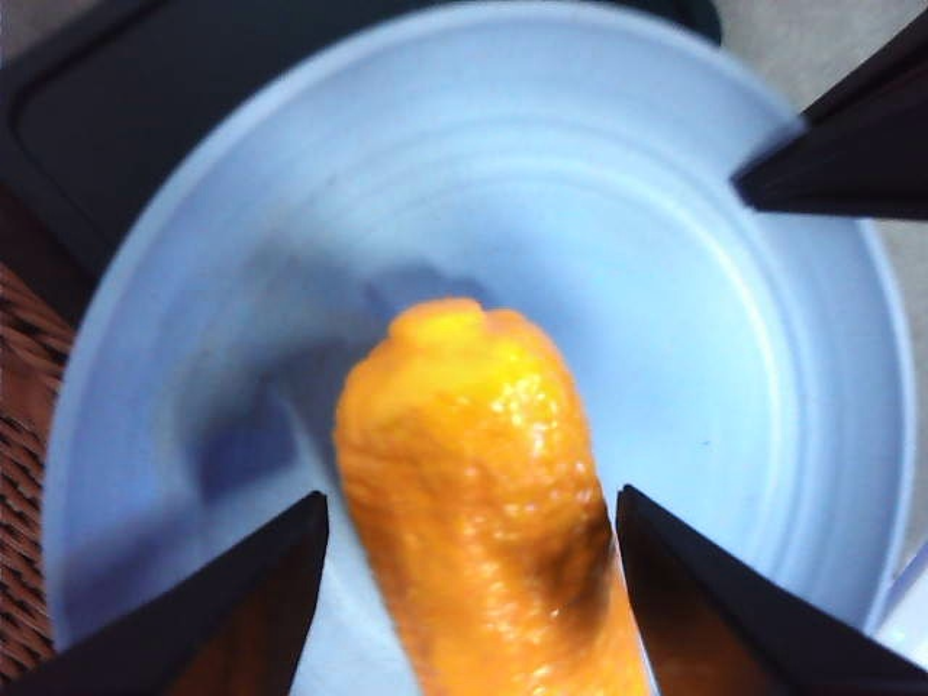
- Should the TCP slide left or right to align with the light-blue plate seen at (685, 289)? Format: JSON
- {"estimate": "right"}
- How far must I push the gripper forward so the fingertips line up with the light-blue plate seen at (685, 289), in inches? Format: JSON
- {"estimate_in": 3.1}
